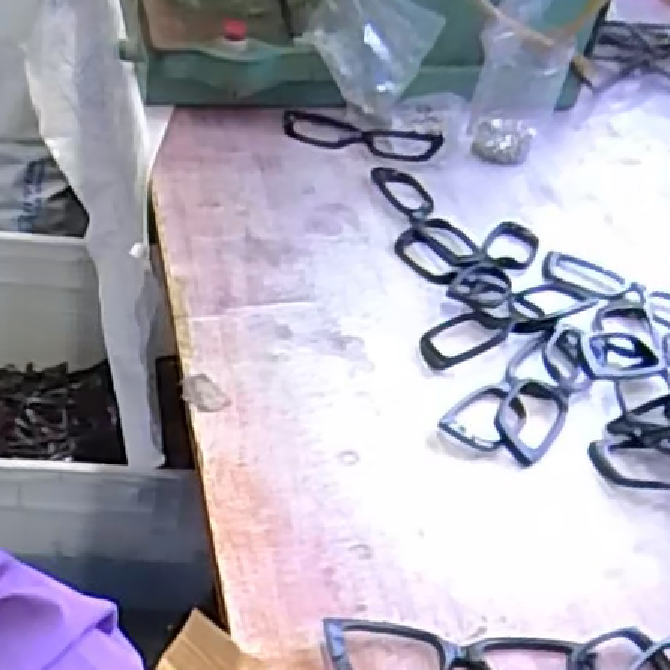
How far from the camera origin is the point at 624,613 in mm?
548

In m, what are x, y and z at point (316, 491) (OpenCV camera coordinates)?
(-0.012, 0.092, 0.583)

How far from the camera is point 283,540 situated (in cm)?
55.2

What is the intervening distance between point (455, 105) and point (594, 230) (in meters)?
0.171

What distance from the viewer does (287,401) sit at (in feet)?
2.095

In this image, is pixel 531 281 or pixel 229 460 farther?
pixel 531 281

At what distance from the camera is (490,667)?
511 millimetres

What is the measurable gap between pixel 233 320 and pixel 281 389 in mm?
71

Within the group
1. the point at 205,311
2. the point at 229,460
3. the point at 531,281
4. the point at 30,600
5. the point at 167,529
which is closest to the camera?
the point at 30,600

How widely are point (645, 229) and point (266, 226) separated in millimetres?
331

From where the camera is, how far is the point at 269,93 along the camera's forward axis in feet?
2.939

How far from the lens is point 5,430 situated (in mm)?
1317

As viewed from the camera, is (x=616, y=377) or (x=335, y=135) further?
(x=335, y=135)

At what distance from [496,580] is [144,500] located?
0.688 m

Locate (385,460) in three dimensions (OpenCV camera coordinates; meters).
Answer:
(0.029, 0.077, 0.611)

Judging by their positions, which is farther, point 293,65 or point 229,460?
point 293,65

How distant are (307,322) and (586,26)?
0.408 m

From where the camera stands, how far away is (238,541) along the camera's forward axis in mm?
547

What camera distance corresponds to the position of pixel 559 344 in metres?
0.707

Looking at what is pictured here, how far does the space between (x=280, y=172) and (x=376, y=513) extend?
37.1cm

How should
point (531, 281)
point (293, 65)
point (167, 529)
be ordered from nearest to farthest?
point (531, 281)
point (293, 65)
point (167, 529)

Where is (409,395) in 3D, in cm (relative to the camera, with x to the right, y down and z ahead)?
(4.7, 4.0, 66.0)

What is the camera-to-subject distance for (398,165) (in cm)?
88.4
